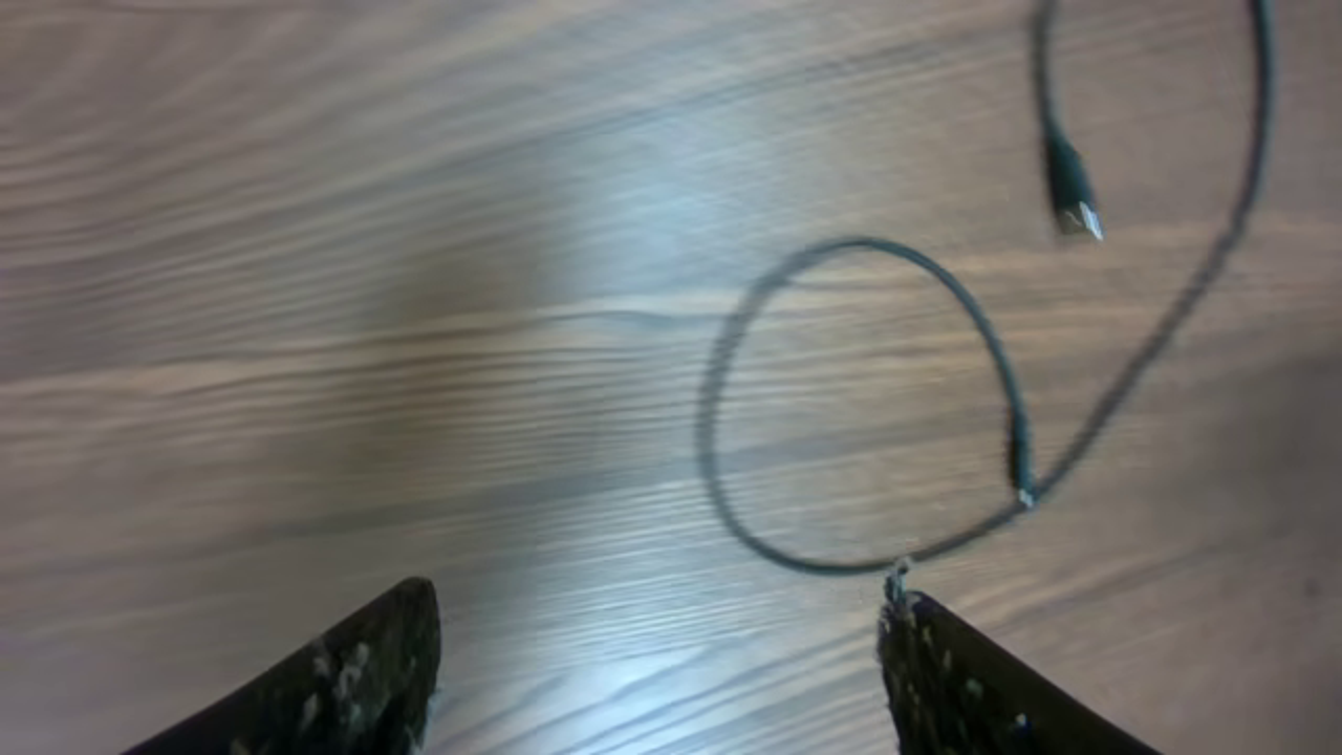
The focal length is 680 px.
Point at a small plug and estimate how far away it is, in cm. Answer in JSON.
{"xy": [1070, 187], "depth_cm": 30.6}
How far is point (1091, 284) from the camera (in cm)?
31.7
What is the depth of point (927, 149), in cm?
29.4
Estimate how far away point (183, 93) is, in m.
0.25
